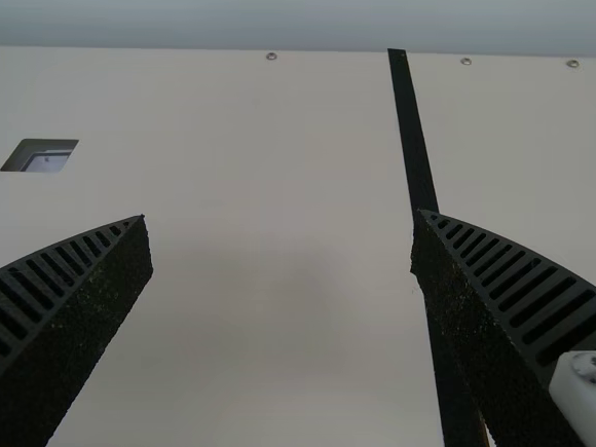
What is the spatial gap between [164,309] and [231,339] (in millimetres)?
59

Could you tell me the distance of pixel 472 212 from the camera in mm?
364

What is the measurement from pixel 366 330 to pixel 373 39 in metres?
0.458

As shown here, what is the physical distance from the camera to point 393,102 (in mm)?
470

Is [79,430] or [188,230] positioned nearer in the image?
[79,430]

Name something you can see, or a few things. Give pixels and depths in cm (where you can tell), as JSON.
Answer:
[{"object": "recessed window", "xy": [44, 159]}, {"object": "table", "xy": [265, 321], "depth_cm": 30.0}]

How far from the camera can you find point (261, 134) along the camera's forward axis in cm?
43.7

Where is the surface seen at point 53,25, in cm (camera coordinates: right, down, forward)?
(-35.8, -29.1, 59.7)

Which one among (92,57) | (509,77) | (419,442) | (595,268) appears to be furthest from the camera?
(92,57)

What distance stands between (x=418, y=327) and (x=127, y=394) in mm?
207

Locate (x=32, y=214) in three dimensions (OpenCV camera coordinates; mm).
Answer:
(-243, -8, 371)

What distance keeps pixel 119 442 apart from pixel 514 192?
38.1 centimetres

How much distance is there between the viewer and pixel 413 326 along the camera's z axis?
29.3 cm

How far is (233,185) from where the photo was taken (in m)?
0.390

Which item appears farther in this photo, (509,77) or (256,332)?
(509,77)

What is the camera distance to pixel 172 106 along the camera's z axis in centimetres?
47.1

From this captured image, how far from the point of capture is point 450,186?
0.385 meters

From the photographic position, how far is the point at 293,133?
17.21 inches
